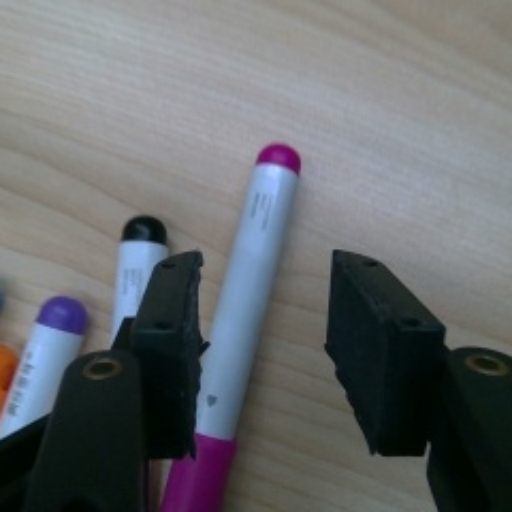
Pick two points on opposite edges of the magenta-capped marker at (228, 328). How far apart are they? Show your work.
Actual span ≈ 1.4 cm
Opposite edges: (212, 324), (260, 336)
Span in the image = sqrt((260 - 212)^2 + (336 - 324)^2) = 49 px
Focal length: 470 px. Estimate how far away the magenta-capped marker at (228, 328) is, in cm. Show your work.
Depth = focal length * actual span / span in the image = 470 * 1.4 / 49 = 13.4 cm
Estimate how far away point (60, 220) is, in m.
0.16
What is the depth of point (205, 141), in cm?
16.0
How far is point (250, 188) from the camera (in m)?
0.14
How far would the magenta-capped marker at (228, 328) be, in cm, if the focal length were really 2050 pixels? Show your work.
Depth = focal length * actual span / span in the image = 2050 * 1.4 / 49 = 58.6 cm
